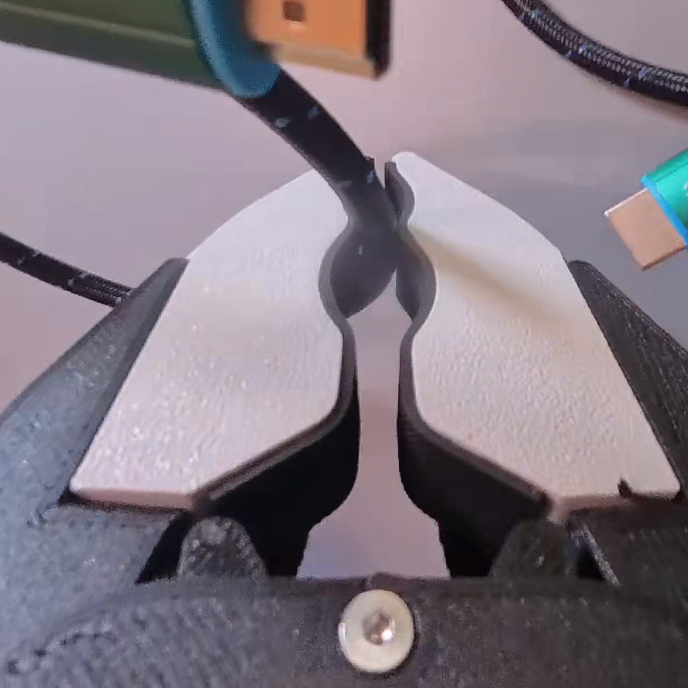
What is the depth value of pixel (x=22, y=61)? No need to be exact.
9 in
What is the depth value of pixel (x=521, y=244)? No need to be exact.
4 in
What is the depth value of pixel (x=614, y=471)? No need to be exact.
3 in
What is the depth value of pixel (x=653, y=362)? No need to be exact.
3 in
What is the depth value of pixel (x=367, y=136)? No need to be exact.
6 in
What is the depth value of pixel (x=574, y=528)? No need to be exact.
3 in
